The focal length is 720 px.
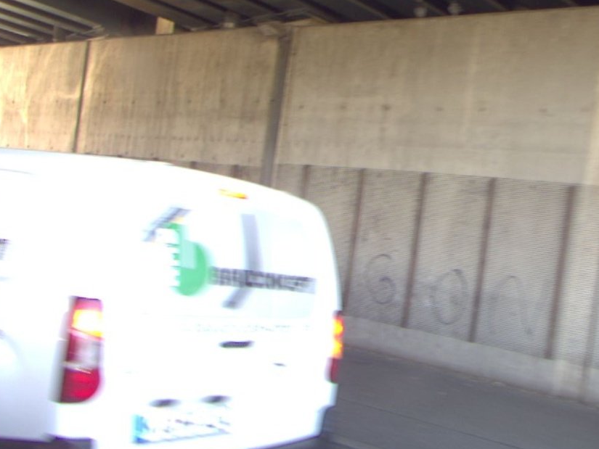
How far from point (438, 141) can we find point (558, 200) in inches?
75.9

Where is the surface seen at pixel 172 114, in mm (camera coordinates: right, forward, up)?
(-2109, 13306, 1814)

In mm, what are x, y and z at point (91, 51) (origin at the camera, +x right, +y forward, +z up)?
(-3926, 15371, 3220)

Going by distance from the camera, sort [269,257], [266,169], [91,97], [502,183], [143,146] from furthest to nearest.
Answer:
[91,97] → [143,146] → [266,169] → [502,183] → [269,257]

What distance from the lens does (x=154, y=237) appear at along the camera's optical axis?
3289 millimetres

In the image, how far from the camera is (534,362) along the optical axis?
809 cm

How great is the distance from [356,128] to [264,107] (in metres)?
1.92

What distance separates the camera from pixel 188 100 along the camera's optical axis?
42.7ft

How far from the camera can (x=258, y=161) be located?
11706mm

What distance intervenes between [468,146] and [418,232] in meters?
1.26

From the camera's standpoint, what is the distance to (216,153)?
489 inches

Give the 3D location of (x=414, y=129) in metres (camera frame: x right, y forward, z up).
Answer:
(1.55, 9.69, 1.25)

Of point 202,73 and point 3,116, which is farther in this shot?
point 3,116

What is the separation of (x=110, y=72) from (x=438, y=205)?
7960mm

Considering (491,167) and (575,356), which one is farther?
(491,167)

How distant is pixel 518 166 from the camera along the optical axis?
8.53 m

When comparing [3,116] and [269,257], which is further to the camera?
[3,116]

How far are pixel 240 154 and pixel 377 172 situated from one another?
2795 mm

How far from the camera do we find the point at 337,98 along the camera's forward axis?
10.7m

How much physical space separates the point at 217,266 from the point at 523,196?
5.84 metres

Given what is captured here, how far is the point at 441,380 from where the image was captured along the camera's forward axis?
8.25 m

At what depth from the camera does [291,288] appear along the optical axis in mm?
3865

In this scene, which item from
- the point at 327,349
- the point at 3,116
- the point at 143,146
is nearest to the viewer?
the point at 327,349
